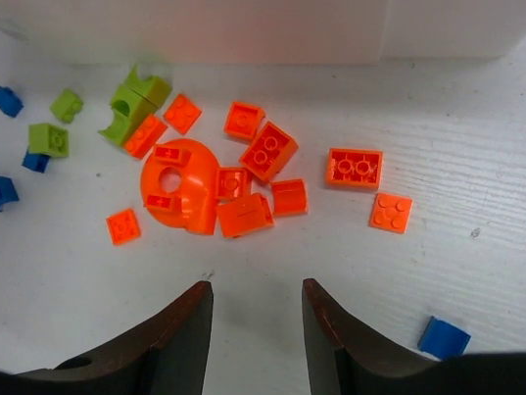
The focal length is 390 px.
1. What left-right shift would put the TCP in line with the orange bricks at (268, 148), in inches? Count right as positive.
0.2
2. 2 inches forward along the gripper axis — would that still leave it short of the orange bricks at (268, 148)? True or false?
true
